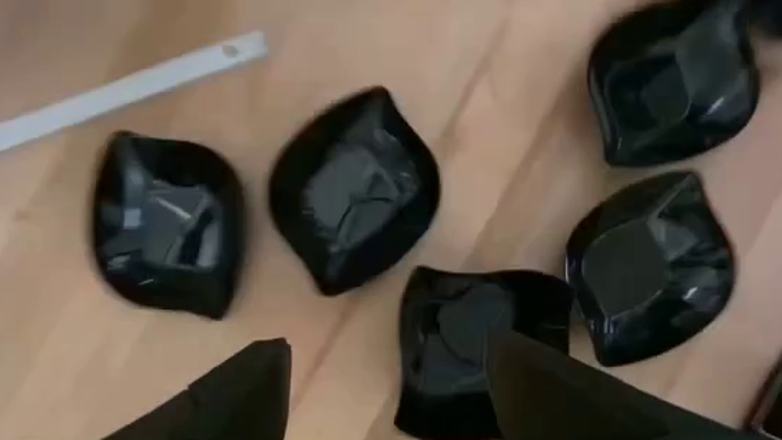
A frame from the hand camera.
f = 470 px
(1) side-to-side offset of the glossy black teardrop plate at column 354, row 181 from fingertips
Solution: left by 3 millimetres
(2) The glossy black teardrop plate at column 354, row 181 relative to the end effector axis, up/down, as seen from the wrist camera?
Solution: up by 12 millimetres
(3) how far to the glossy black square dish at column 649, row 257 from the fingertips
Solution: 203 millimetres
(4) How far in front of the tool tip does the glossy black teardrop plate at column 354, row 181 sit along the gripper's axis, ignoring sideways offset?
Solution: 147 millimetres
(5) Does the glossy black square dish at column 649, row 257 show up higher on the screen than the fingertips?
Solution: yes
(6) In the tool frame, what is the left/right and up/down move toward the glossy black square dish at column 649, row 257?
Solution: right by 152 millimetres, then down by 24 millimetres
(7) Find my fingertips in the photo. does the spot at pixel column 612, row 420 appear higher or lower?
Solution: lower
